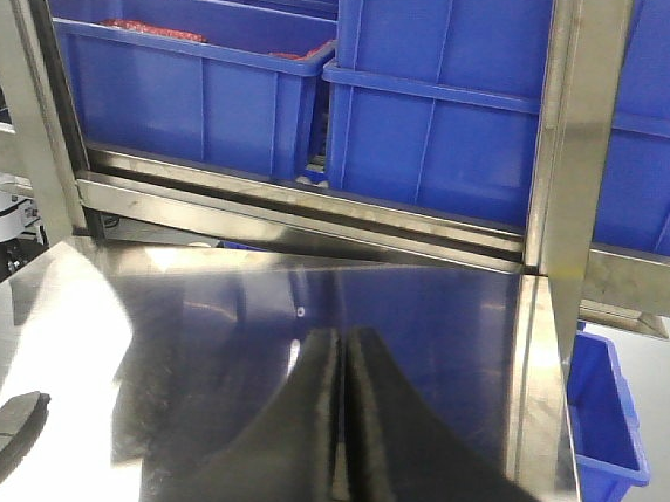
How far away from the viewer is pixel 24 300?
2.093 feet

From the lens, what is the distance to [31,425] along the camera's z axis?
0.477 metres

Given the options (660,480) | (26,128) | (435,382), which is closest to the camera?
(435,382)

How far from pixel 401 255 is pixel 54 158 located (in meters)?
0.454

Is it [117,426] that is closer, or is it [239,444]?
[239,444]

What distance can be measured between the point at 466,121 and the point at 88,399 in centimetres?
49.3

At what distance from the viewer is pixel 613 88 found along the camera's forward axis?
532 mm

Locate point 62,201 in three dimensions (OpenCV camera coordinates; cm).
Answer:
(-35.8, -6.5, 76.9)

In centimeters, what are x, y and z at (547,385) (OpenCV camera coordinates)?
(18.2, 11.5, 50.2)

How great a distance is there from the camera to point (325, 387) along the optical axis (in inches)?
3.62

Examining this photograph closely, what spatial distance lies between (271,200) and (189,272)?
14.6 centimetres

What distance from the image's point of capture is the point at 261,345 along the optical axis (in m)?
0.558

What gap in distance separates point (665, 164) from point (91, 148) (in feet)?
2.336

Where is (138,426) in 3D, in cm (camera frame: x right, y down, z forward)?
(-15.6, 14.0, 47.3)

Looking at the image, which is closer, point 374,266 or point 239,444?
point 239,444

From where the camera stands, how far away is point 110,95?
0.795 metres

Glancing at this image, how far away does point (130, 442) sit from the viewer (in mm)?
460

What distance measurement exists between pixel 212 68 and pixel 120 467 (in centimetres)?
49.1

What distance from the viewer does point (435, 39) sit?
650mm

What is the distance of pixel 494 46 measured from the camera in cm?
63.7

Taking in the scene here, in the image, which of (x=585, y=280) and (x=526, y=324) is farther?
(x=585, y=280)

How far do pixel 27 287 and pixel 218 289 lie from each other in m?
0.217

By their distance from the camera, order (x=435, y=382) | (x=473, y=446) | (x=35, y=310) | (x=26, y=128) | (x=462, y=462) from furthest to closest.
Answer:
1. (x=26, y=128)
2. (x=35, y=310)
3. (x=435, y=382)
4. (x=473, y=446)
5. (x=462, y=462)
